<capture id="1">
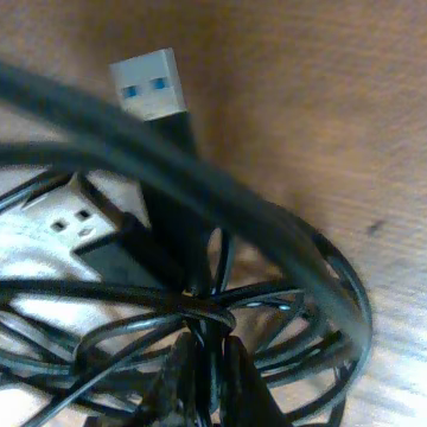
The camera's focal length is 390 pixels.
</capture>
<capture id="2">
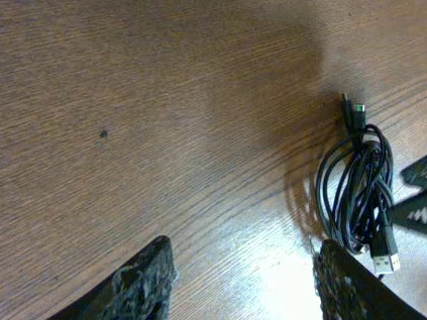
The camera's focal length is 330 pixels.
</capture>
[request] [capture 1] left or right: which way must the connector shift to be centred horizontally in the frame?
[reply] Right
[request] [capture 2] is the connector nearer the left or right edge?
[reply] Right
